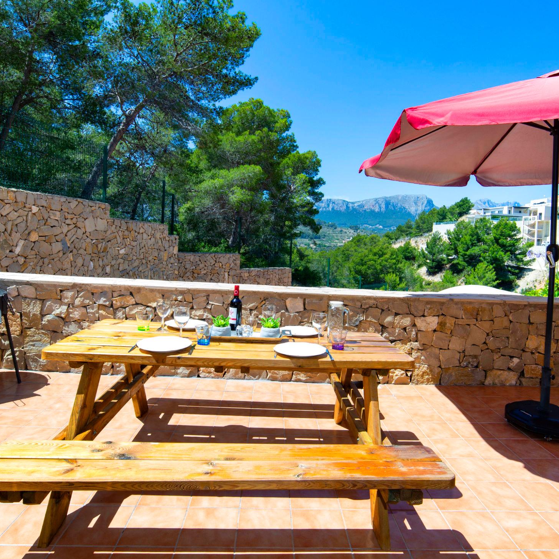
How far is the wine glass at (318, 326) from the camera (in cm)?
240.2
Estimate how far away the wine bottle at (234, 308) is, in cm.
237.5
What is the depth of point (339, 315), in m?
2.234
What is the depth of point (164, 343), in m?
2.059
